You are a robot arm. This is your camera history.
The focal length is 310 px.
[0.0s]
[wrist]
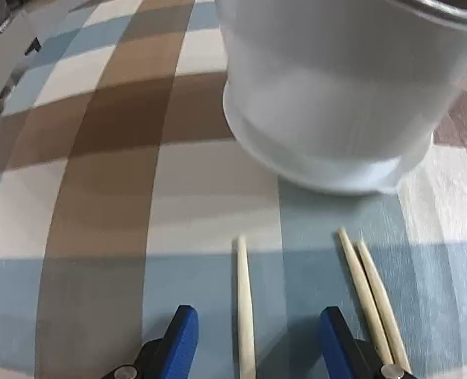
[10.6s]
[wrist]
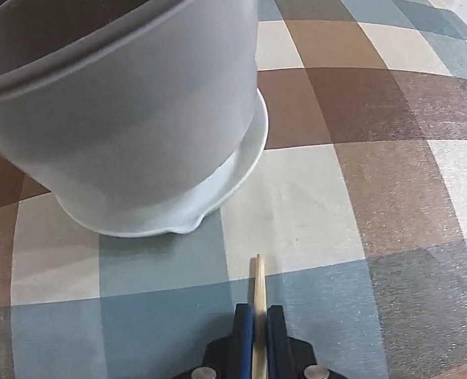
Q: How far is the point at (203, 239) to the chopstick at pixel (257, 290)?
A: 1.3 inches
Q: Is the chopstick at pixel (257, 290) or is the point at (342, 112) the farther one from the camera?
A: the point at (342, 112)
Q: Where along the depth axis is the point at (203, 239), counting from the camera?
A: 5.4 inches
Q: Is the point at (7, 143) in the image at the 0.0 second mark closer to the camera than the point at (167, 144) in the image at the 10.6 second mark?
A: no
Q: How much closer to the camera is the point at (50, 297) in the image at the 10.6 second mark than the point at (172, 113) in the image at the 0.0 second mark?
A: 2.0 inches
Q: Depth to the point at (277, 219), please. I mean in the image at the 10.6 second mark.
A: 5.5 inches
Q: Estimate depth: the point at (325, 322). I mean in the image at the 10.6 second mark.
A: 4.6 inches
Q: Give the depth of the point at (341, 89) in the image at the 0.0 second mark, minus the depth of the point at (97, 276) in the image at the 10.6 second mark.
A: -1.9 inches
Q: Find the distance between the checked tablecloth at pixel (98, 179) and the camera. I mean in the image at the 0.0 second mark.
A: 6.3 inches
